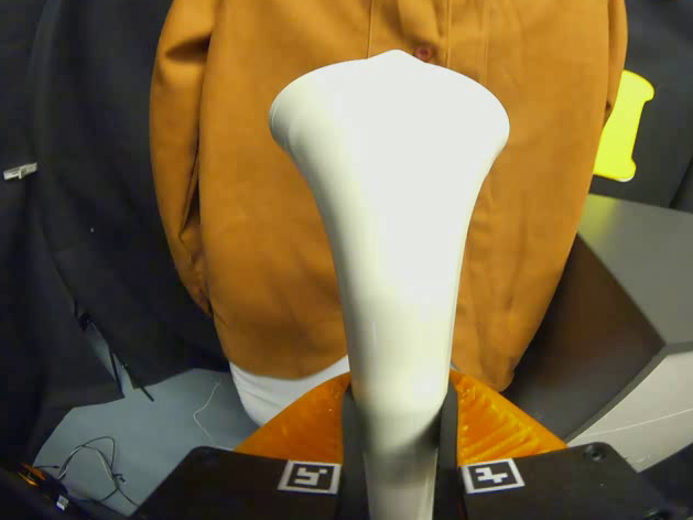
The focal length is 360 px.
The segment joining the rust-orange buttoned jacket at (x=285, y=174) and the grey cabinet at (x=682, y=306) has a length of 0.35m.
The spot at (x=153, y=371) has a depth from the camera of 1.24m.
The distance from the white garment steamer at (x=396, y=174) to the spot at (x=628, y=51) is 0.88m.
Depth comparison of the white garment steamer at (x=396, y=174) and the rust-orange buttoned jacket at (x=285, y=174): the farther is the rust-orange buttoned jacket.
